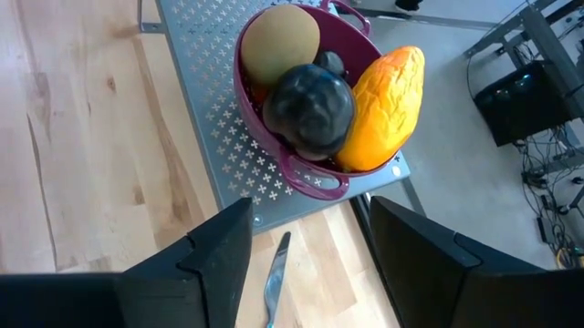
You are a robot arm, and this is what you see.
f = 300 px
Quick one: gripper-relative move to the dark round at (309, 108), all three components? Reply in plain English.
The arm brings its fingertips to the dark round at (309, 108) by translating the gripper 0 mm to the left, 25 mm up and 67 mm forward.
